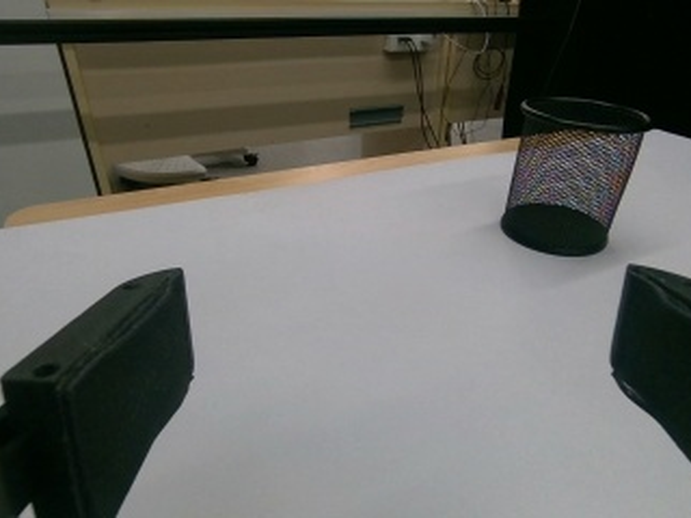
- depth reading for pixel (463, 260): 0.339 meters
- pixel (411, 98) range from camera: 1.665 meters
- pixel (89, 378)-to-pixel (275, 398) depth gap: 0.161 meters
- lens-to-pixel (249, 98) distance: 1.430 meters
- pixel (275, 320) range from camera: 0.275 meters
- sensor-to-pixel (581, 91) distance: 1.466 meters
